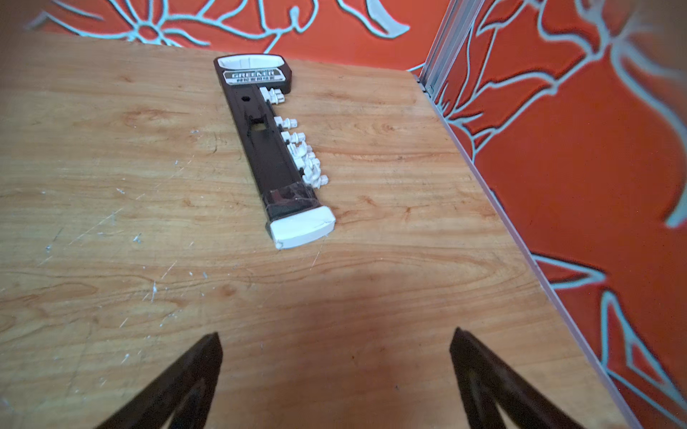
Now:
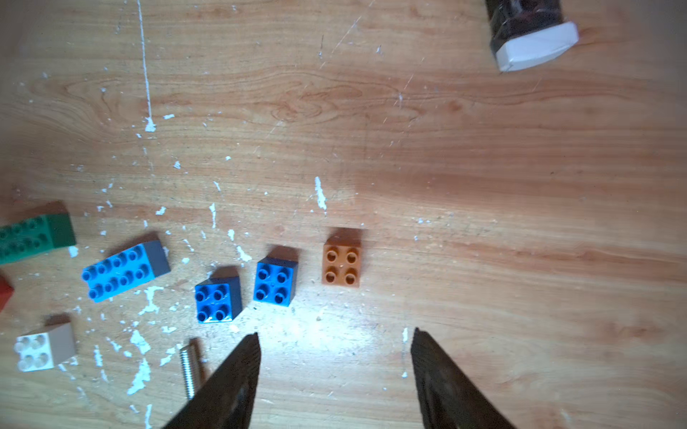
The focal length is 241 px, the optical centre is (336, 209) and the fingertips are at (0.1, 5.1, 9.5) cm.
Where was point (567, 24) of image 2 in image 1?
[322, 207]
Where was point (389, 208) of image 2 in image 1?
out of view
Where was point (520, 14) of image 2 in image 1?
[281, 201]
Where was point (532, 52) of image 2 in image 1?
[296, 230]
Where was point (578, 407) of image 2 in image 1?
out of view
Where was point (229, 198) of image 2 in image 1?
out of view
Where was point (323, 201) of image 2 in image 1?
out of view
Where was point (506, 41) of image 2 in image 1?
[271, 222]
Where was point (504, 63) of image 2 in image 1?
[275, 242]
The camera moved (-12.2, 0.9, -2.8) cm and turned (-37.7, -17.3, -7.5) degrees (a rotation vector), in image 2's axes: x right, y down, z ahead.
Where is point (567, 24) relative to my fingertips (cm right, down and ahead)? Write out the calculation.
Same point in image 1: (322, 207)
Lens distortion: small
With the camera's turn undone = (322, 207) rotated by (37.7, 17.3, 7.5) degrees = (419, 18)
Disparity in x = 419 - 567 = -148 px
Pixels from centre = 419 - 336 = 83 px
Depth = (focal length × move right - pixels from centre × move ahead) / disparity = (241 × (-12.2) - 83 × (-2.8)) / (-148) = (-2940.2 - (-232.4)) / (-148) = -2707.8 / (-148) = 18.3 cm
Right of the camera ≈ 17.7 cm
Down from the camera ≈ -13.1 cm
Offset = (right, down, depth) - fingertips = (17.7, -13.1, 18.3) - (0.1, 5.1, 9.5) = (17.6, -18.2, 8.8) cm
Is that point where the fingertips would close? no
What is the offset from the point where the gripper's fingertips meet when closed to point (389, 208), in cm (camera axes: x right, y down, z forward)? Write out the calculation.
Same point in image 1: out of view, so can't triangulate
Depth by eye ≈ 21.2 cm
Right of the camera = (x - centre x) × depth / focal length = (389 - 336) × 21.2 / 241 = 4.7 cm
Down from the camera = (y - centre y) × depth / focal length = (208 - 209) × 21.2 / 241 = -0.1 cm
Offset = (right, down, depth) - fingertips = (4.7, -0.1, 21.2) - (0.1, 5.1, 9.5) = (4.6, -5.2, 11.7) cm
Is that point where the fingertips would close? no
